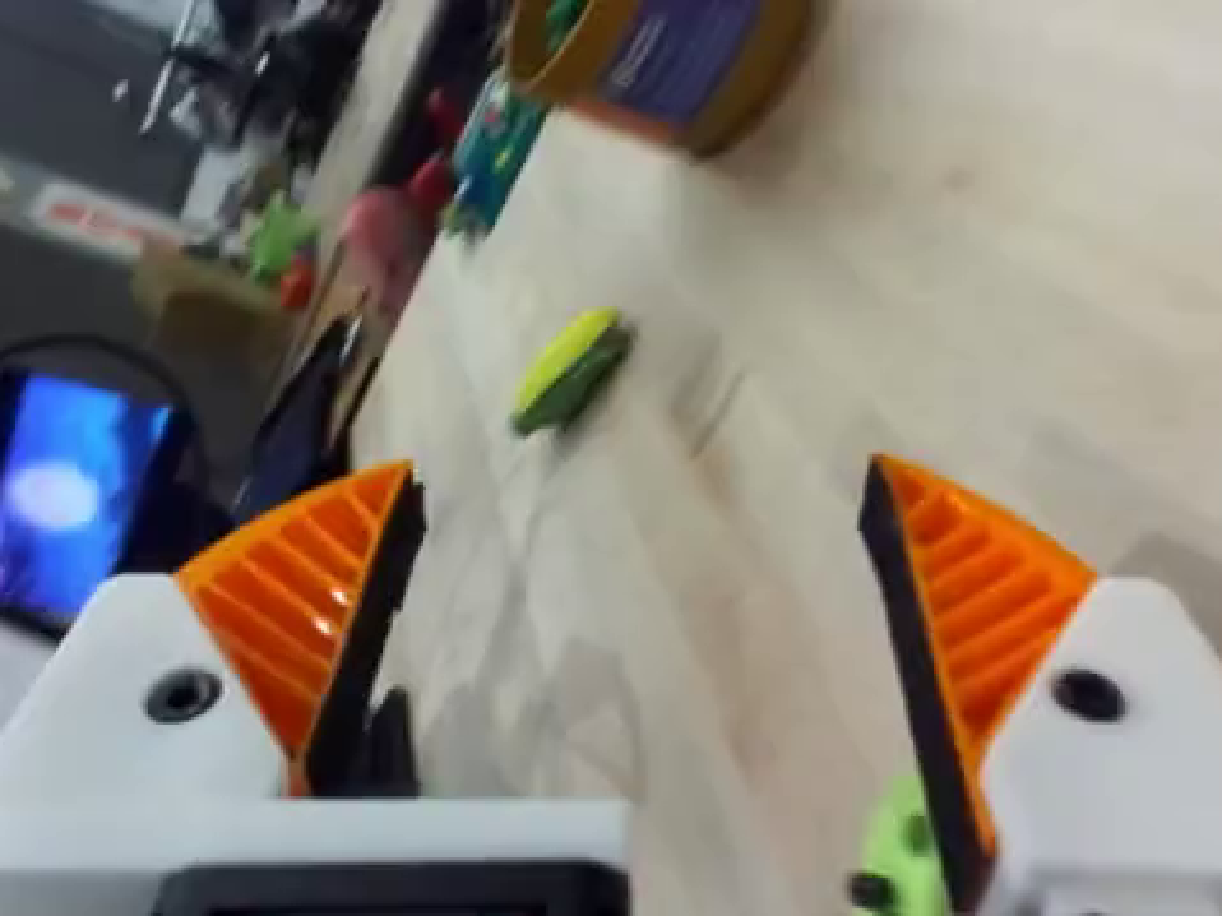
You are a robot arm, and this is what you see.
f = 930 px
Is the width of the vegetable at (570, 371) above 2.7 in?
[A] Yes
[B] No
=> [B]
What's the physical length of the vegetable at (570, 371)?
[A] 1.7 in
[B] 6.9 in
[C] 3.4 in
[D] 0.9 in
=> [C]
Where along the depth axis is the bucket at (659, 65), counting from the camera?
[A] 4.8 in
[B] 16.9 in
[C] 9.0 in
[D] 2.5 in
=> [B]
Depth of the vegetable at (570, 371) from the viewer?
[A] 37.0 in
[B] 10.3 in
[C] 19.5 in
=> [C]
